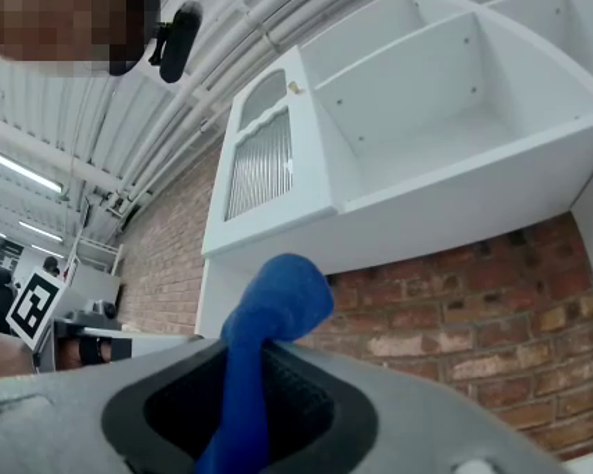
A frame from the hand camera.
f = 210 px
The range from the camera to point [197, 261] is 1059 mm.
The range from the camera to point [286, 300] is 114 mm.
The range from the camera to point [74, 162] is 1828 mm.
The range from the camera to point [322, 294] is 127 mm.
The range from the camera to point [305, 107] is 382 mm.
